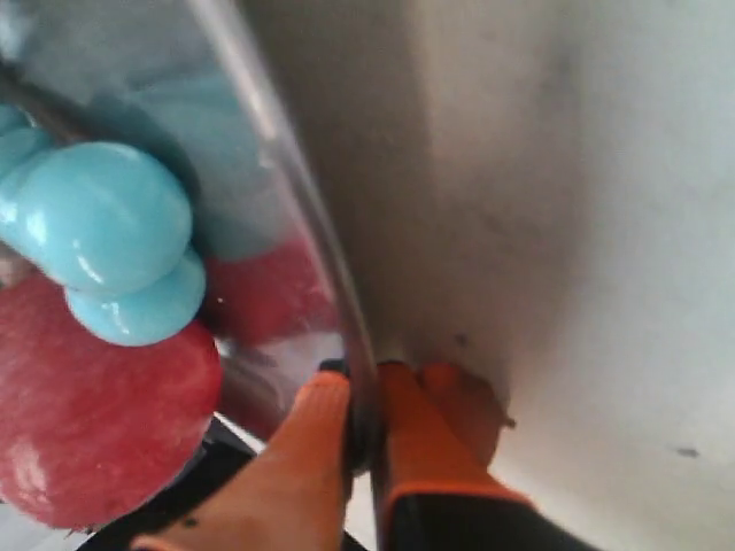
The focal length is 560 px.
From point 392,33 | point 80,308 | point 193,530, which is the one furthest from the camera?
point 80,308

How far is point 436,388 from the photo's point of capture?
0.112 m

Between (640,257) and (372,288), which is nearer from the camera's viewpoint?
(640,257)

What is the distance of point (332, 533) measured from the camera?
0.063m

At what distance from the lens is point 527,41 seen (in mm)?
74

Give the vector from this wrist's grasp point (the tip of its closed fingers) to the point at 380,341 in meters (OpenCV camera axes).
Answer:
(0.004, -0.010, 0.015)

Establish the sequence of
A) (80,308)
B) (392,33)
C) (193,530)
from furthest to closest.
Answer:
(80,308)
(392,33)
(193,530)

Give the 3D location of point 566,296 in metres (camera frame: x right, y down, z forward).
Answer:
(0.033, 0.007, 0.092)

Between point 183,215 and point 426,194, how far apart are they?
49 mm

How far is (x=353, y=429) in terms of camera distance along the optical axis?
93mm

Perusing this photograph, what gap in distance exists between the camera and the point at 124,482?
13.3 centimetres

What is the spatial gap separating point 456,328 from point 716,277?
0.050 metres

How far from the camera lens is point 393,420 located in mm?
90

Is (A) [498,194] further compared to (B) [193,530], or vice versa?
(A) [498,194]

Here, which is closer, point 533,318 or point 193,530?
point 193,530

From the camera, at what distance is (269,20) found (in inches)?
4.01

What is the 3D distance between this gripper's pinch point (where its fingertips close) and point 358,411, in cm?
2.4

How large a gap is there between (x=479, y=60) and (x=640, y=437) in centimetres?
6.9

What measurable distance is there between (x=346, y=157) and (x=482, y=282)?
3.5cm

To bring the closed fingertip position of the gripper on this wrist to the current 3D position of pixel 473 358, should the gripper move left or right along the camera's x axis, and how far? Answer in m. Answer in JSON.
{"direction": "right", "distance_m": 0.023}

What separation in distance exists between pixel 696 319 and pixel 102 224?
95 millimetres

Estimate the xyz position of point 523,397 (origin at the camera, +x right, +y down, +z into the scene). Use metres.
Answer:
(0.031, 0.029, 0.113)

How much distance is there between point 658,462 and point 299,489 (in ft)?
0.210

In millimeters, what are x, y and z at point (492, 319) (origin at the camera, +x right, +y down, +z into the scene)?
(24, 13, 106)

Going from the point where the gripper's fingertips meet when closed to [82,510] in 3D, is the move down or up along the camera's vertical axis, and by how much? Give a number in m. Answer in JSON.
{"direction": "down", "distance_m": 0.026}

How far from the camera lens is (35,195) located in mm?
99

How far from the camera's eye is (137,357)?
5.33 inches
